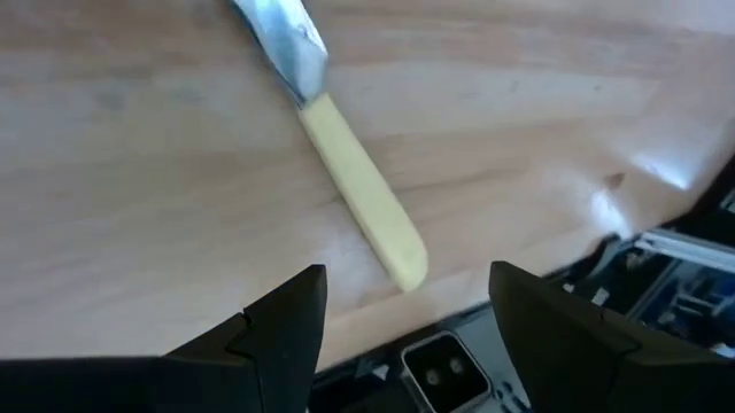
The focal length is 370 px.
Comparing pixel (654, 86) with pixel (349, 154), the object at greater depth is pixel (654, 86).
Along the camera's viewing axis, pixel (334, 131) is 11.5cm out.
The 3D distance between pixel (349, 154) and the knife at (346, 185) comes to 1.1cm.
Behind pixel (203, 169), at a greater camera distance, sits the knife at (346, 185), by 2.3cm.
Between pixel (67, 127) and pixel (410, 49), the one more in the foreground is pixel (67, 127).
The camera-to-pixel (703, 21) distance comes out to 19.9cm.
